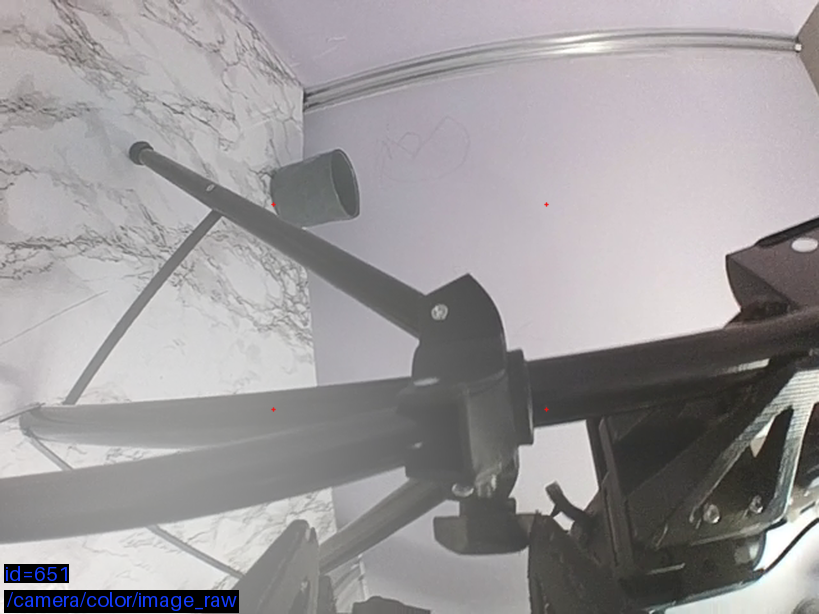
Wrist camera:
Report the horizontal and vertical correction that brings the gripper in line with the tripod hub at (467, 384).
Right: 9 mm; up: 40 mm.
